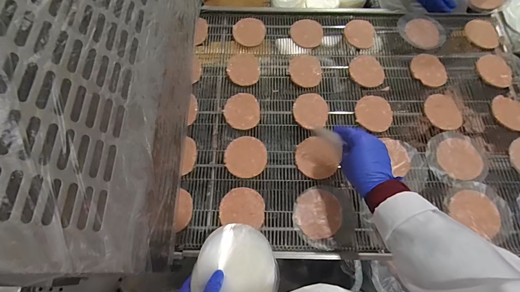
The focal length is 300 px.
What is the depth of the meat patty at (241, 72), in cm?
72.3
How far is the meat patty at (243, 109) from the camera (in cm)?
67.4
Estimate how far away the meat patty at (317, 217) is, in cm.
57.8
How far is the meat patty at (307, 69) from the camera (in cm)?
72.0
